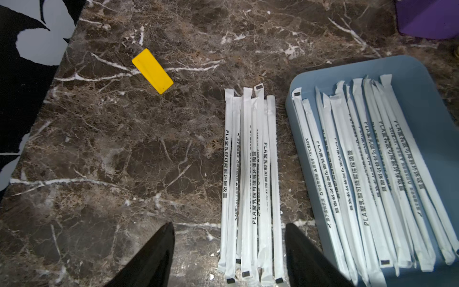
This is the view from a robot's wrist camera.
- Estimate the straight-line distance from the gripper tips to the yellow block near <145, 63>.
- 242 millimetres
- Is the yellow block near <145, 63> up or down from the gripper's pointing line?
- up
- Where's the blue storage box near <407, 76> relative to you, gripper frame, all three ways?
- right 257 millimetres, up 60 millimetres and forward 177 millimetres
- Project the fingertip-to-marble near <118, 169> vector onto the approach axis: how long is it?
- 130 millimetres
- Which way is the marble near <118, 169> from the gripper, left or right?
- left
